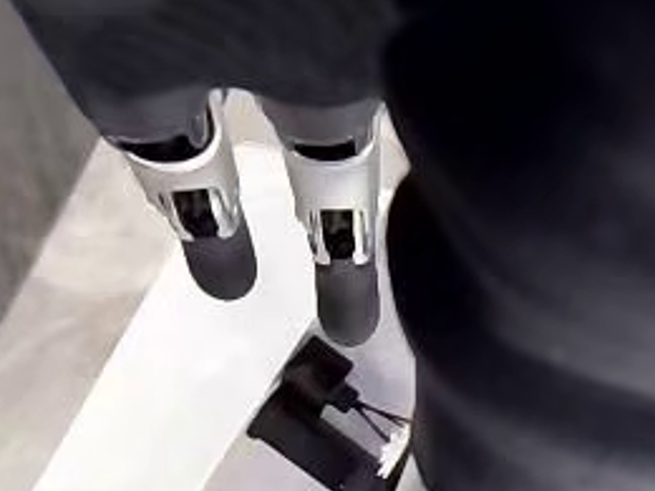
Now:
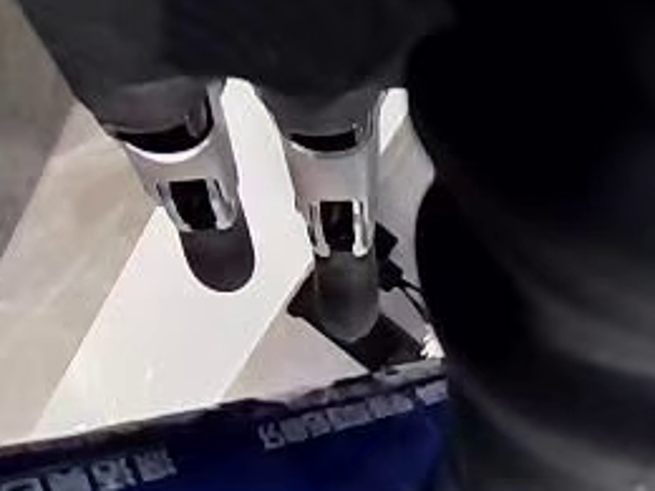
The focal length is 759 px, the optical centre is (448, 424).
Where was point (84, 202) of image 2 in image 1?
[21, 389]
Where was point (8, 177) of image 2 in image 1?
out of view
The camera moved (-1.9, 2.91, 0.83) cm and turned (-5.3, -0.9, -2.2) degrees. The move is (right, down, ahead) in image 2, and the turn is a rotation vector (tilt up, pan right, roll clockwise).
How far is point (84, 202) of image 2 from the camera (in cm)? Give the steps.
Match in image 1: (21, 389)
Lens distortion: small
Without the rotation = (21, 389) rotated by (5.3, 0.9, 2.2) degrees = (36, 303)
Disparity in y = 303 − 202 = 101 px
Pixels from centre = 303 − 424 = -121 px
Depth = (focal length × move down − pixels from centre × move ahead) ÷ disparity = (759 × 2.91 − (-121) × 0.83) ÷ 101 = (2208.69 − (-100.43)) ÷ 101 = 2309.12 ÷ 101 = 22.9 cm
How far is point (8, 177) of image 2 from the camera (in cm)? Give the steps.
Match in image 1: out of view, so can't triangulate
Depth ≈ 20.6 cm
